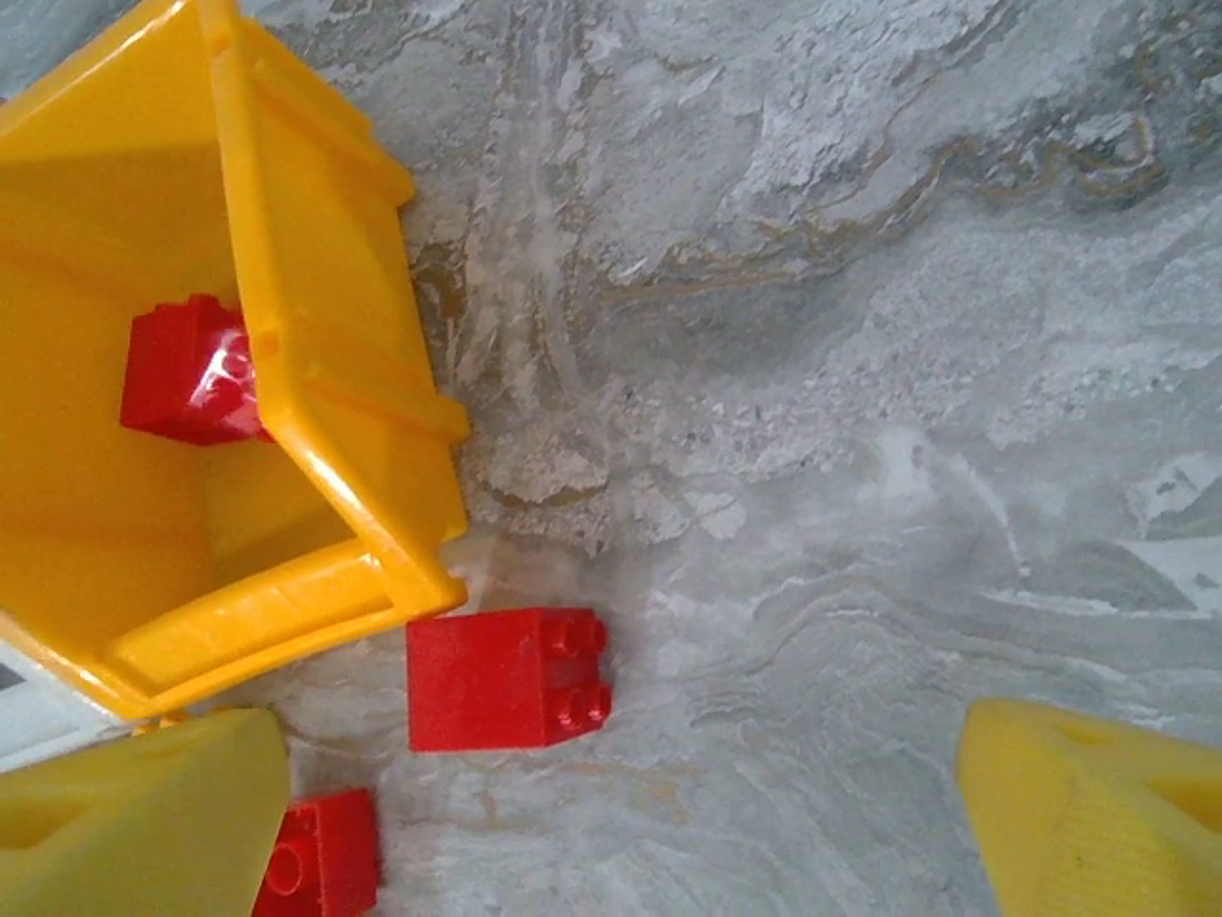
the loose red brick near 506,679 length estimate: 0.048 m
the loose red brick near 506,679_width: 0.031 m
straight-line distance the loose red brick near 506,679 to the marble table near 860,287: 0.130 m
